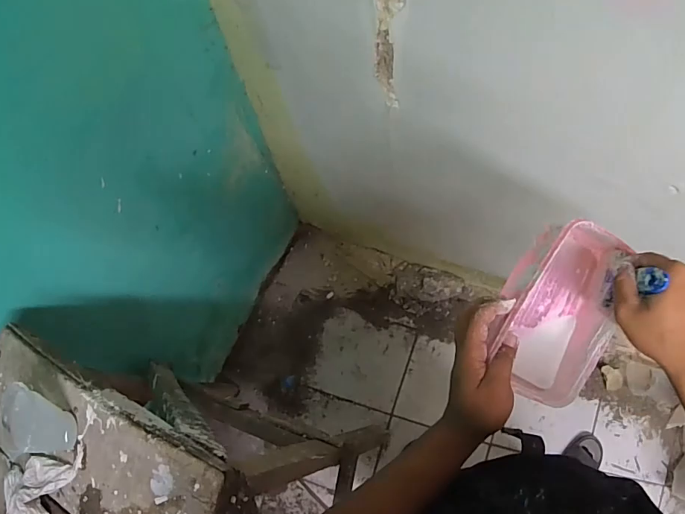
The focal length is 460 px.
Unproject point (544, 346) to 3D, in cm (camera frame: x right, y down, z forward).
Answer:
(21.9, 9.7, 45.9)

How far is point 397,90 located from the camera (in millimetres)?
765

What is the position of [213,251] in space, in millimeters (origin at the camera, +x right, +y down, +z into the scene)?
(-329, -21, 1126)

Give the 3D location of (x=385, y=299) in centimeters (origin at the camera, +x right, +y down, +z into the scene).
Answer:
(13.5, 13.3, 142.8)

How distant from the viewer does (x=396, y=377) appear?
1.338 m

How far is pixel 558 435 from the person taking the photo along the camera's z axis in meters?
1.201

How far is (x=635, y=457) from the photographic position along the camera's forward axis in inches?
43.79

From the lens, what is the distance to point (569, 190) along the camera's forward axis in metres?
0.759

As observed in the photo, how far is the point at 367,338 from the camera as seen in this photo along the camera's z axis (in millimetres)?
1400

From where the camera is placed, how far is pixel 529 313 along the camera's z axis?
1.525 feet

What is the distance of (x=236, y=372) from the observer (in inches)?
55.80

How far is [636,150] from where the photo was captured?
59.6 cm
